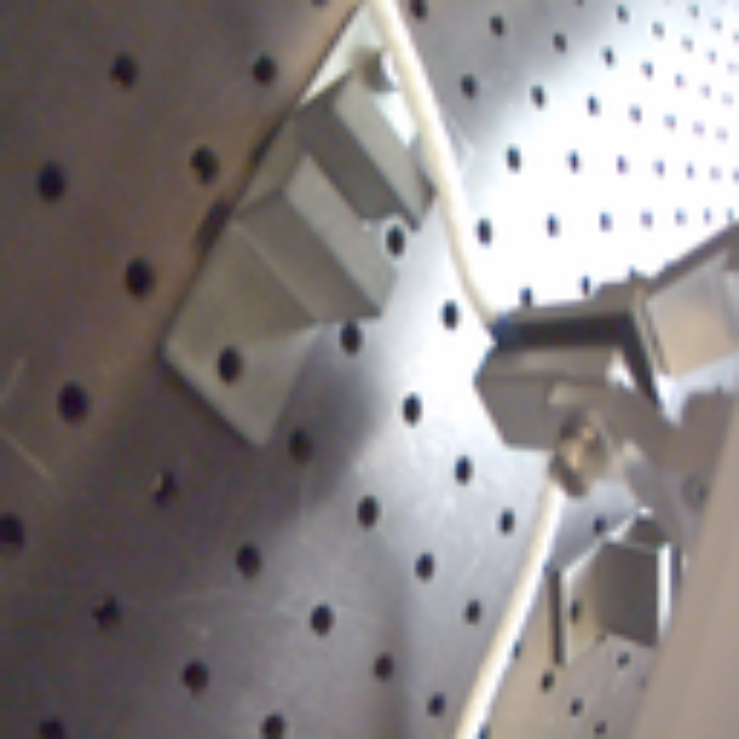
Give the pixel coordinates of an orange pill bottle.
no orange pill bottle in this image
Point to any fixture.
303,216
